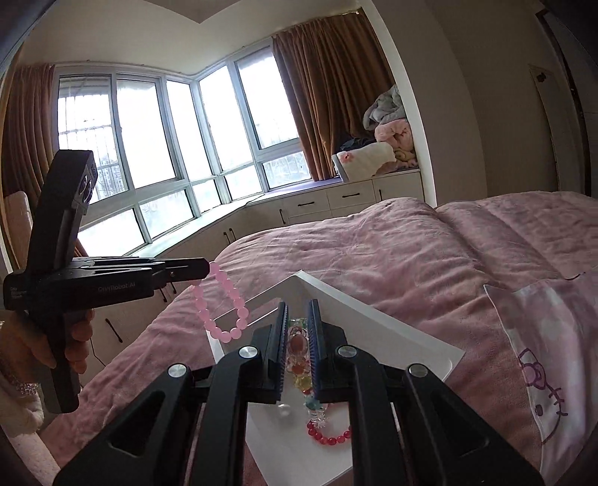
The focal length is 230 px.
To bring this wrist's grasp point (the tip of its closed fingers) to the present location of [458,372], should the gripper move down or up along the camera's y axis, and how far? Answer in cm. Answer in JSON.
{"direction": "down", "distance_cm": 10.4}

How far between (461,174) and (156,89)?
2.83 m

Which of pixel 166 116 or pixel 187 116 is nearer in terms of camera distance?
pixel 166 116

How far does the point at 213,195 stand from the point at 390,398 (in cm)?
275.4

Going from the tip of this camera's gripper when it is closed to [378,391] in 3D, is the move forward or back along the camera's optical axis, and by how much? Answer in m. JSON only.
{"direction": "back", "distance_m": 0.072}

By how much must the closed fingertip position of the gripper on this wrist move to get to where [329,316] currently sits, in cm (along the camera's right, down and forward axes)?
(4.4, 6.3, 19.8)

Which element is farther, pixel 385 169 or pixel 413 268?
pixel 385 169

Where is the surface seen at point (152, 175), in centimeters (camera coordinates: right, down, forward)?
(-133.4, -66.4, 170.5)

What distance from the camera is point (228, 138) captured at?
2.35 m

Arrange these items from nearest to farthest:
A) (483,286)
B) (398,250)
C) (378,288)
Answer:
(483,286) → (378,288) → (398,250)

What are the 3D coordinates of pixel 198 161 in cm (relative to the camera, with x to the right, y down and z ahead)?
(-113.6, -99.1, 229.2)

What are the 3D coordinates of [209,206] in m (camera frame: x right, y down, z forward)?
(-1.011, -0.484, 2.442)

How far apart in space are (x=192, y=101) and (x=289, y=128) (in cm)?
133.5

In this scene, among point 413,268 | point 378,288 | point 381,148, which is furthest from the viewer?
point 381,148

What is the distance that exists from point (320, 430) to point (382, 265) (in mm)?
336

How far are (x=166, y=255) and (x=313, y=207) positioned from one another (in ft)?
3.68

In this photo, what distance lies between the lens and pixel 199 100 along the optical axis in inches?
85.58

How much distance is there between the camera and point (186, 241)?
126.2 centimetres

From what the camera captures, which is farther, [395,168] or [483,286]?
[395,168]

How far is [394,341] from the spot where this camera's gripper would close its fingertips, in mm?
135

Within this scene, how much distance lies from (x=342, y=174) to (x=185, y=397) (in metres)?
1.66

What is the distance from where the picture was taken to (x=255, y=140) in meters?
2.24

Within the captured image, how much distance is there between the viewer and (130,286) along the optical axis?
0.11 metres

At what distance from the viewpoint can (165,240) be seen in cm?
143.1

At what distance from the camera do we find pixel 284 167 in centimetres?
235.4

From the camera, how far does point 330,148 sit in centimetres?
189.2

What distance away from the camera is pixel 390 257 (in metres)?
0.46
